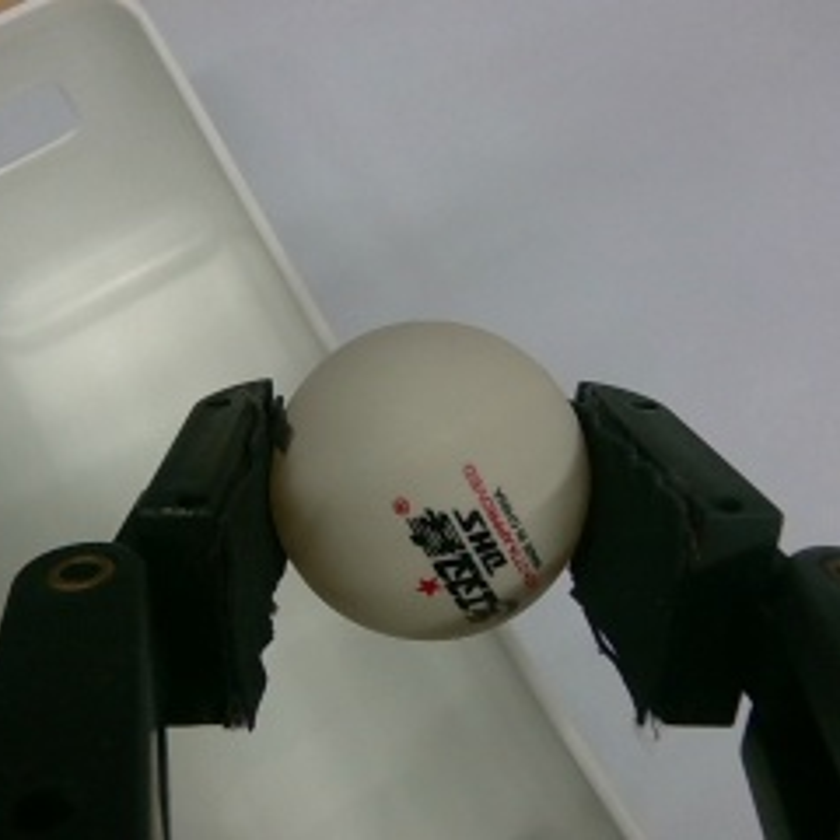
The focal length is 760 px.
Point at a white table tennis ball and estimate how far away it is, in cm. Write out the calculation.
Location: (428, 467)
Edges: (274, 481), (586, 481)
Size in pixels = 586 - 274 = 312 px
True size ≈ 3.8 cm
Depth = focal length × true size / size in pixels = 760 × 3.8 / 312 = 9.3 cm
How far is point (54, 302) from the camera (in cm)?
26.5
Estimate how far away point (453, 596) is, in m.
0.084
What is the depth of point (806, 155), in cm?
26.3
